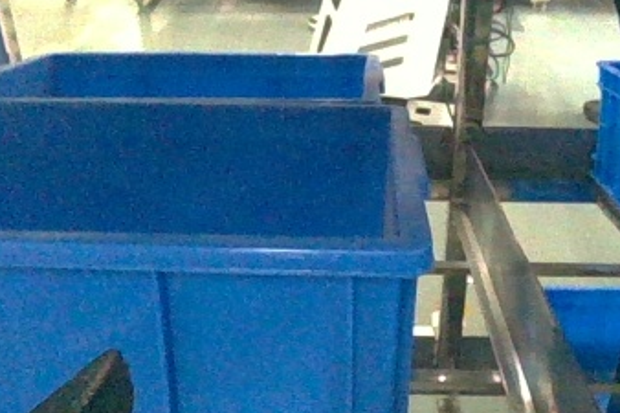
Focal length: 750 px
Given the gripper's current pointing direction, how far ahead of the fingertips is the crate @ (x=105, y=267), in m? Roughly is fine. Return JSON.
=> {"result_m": 0.22}
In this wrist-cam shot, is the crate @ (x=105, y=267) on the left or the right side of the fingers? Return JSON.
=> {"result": "left"}
